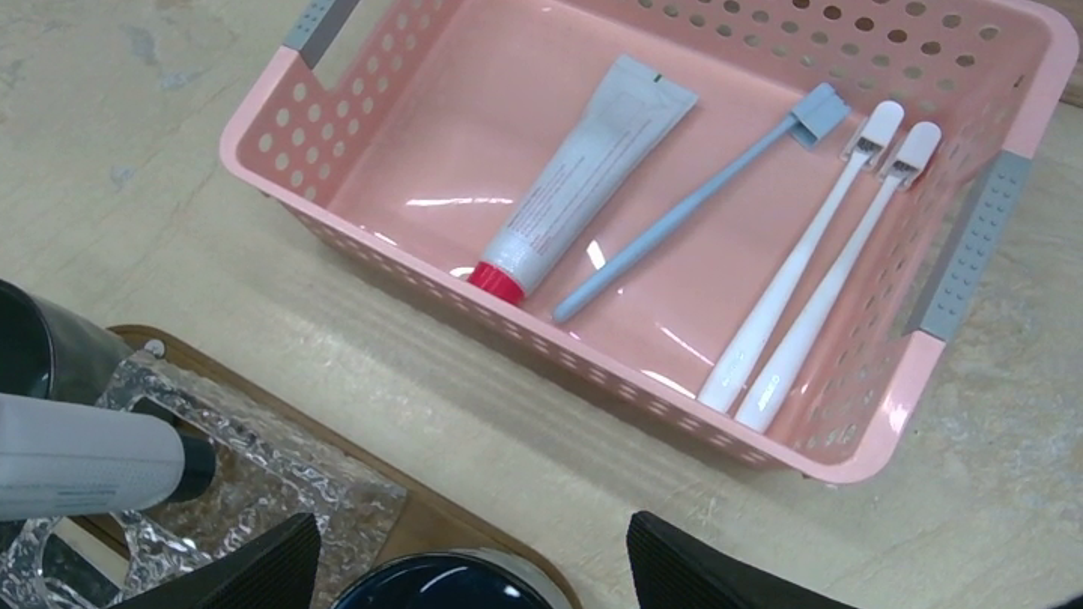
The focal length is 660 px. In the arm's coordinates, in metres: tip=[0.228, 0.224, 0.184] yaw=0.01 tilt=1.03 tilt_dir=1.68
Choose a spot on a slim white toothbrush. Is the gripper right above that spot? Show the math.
Slim white toothbrush: at (757, 411)
Going straight down, the gripper lands at: (533, 536)
Error right in the image ≈ 0.106 m
Error up in the image ≈ 0.055 m
Image right, in the arm's axes = (cos(yaw), sin(yaw)) = (cos(0.01), sin(0.01)) = (1.000, 0.010)
Image up, in the arm's axes = (-sin(yaw), cos(yaw)) = (-0.010, 1.000)
Move = error right * image right + error up * image up = 0.106 * (1.000, 0.010) + 0.055 * (-0.010, 1.000) = (0.105, 0.056) m
Target = tip + move = (0.228, 0.224) + (0.105, 0.056) = (0.333, 0.280) m
Distance to move = sqrt(0.105^2 + 0.056^2) = 0.119 m
Lined up (within 0.02 m)? 0.119 >= 0.02, so no
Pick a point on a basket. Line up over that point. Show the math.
Basket: at (399, 155)
Going straight down, the gripper lands at: (533, 536)
Error right in the image ≈ -0.069 m
Error up in the image ≈ 0.208 m
Image right, in the arm's axes = (cos(yaw), sin(yaw)) = (cos(0.01), sin(0.01)) = (1.000, 0.010)
Image up, in the arm's axes = (-sin(yaw), cos(yaw)) = (-0.010, 1.000)
Move = error right * image right + error up * image up = -0.069 * (1.000, 0.010) + 0.208 * (-0.010, 1.000) = (-0.071, 0.207) m
Target = tip + move = (0.228, 0.224) + (-0.071, 0.207) = (0.157, 0.431) m
Distance to move = sqrt((-0.071)^2 + 0.207^2) = 0.219 m
Lined up before moving (within 0.02 m)? 0.219 >= 0.02, so no
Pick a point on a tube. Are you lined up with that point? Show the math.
Tube: at (638, 104)
Going straight down, the gripper lands at: (533, 536)
Error right in the image ≈ 0.062 m
Error up in the image ≈ 0.216 m
Image right, in the arm's axes = (cos(yaw), sin(yaw)) = (cos(0.01), sin(0.01)) = (1.000, 0.010)
Image up, in the arm's axes = (-sin(yaw), cos(yaw)) = (-0.010, 1.000)
Move = error right * image right + error up * image up = 0.062 * (1.000, 0.010) + 0.216 * (-0.010, 1.000) = (0.060, 0.217) m
Target = tip + move = (0.228, 0.224) + (0.060, 0.217) = (0.288, 0.441) m
Distance to move = sqrt(0.060^2 + 0.217^2) = 0.225 m
Lined up (within 0.02 m)? 0.225 >= 0.02, so no
